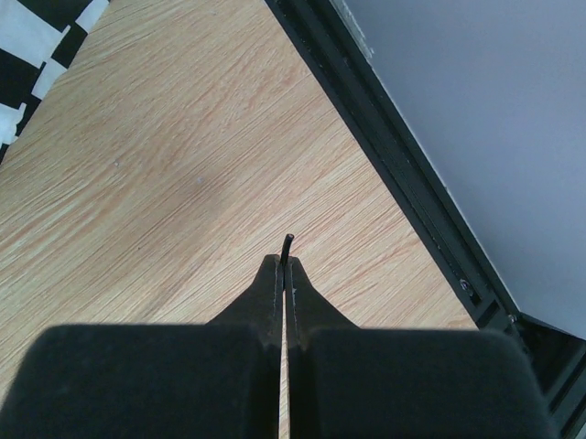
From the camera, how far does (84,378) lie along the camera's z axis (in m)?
0.031

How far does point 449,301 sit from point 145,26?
254 mm

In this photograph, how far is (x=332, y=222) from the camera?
0.220 meters

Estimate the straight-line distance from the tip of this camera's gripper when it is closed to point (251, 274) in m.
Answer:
0.057

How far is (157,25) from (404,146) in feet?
0.602

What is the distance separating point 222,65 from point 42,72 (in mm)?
82

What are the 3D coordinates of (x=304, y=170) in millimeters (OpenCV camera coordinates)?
(5, -30, 211)

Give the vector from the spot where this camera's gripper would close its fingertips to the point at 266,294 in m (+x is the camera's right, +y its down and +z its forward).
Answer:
(-0.002, 0.002, -0.049)

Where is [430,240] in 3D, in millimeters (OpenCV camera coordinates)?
(96, 14, 255)

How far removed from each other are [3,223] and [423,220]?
0.245 meters

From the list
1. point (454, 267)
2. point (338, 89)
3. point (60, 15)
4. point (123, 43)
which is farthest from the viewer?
point (454, 267)

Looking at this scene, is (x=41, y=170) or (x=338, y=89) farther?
(x=338, y=89)

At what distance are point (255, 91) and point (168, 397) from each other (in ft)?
0.622

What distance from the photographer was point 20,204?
0.160m

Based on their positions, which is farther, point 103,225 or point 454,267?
point 454,267

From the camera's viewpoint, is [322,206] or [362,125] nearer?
[322,206]

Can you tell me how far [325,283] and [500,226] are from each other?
0.167 meters

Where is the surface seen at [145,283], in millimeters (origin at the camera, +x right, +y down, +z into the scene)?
(-76, 31, 181)

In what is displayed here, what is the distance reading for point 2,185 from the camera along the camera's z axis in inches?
6.20

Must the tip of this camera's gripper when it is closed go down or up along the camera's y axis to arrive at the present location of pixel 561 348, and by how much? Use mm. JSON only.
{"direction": "down", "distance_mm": 96}

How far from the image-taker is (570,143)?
0.201 m

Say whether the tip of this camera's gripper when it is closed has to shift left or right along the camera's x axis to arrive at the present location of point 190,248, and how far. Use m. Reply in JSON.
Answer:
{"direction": "left", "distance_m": 0.049}

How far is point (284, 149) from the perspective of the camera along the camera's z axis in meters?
0.206

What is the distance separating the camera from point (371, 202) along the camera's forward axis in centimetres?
22.9

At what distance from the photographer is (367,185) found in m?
0.227

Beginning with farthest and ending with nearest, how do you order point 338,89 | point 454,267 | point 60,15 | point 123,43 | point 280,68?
point 454,267, point 338,89, point 280,68, point 123,43, point 60,15

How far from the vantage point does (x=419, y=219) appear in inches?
10.19
